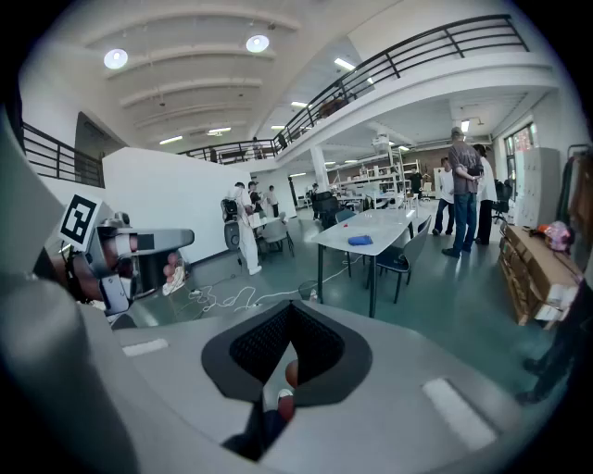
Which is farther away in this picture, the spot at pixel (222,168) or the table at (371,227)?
spot at pixel (222,168)

